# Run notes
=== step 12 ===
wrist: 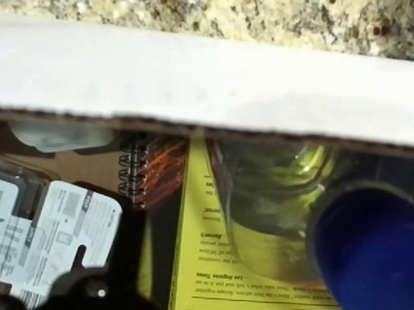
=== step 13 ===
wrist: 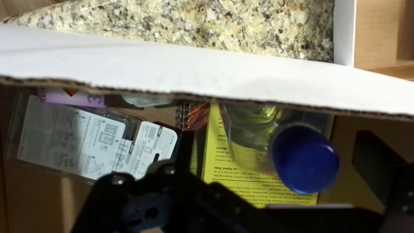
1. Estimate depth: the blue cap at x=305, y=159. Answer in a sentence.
Looking through the camera, the blue cap at x=305, y=159 is about 133 mm away.
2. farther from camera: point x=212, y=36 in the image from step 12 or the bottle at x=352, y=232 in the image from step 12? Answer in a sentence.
Comparing the bottle at x=352, y=232 in the image from step 12 and point x=212, y=36 in the image from step 12, the more distant object is point x=212, y=36 in the image from step 12.
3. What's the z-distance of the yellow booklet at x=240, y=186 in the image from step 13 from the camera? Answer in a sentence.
The camera sees the yellow booklet at x=240, y=186 in the image from step 13 at a depth of 342 mm.
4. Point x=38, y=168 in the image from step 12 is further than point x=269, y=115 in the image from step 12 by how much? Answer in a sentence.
The range offset of point x=38, y=168 in the image from step 12 beyond point x=269, y=115 in the image from step 12 is 246 mm.
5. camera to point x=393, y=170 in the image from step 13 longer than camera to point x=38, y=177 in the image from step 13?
No.
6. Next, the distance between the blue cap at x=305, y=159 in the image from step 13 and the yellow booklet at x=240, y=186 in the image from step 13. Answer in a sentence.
The yellow booklet at x=240, y=186 in the image from step 13 lies at a distance from the blue cap at x=305, y=159 in the image from step 13 of about 218 mm.
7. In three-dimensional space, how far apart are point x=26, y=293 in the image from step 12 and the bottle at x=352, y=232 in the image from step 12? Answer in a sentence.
Taking depth into account, point x=26, y=293 in the image from step 12 and the bottle at x=352, y=232 in the image from step 12 are 261 mm apart.
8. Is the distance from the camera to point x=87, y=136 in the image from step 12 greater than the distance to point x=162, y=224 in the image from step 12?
No.
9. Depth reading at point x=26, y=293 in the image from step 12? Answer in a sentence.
From where the picture was taken, point x=26, y=293 in the image from step 12 is about 348 mm away.
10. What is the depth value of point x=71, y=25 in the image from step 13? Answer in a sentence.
The distance from the camera to point x=71, y=25 in the image from step 13 is 327 mm.
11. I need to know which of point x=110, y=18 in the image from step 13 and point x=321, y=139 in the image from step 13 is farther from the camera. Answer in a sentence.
In terms of distance to the camera, between point x=110, y=18 in the image from step 13 and point x=321, y=139 in the image from step 13 the larger belongs to point x=110, y=18 in the image from step 13.
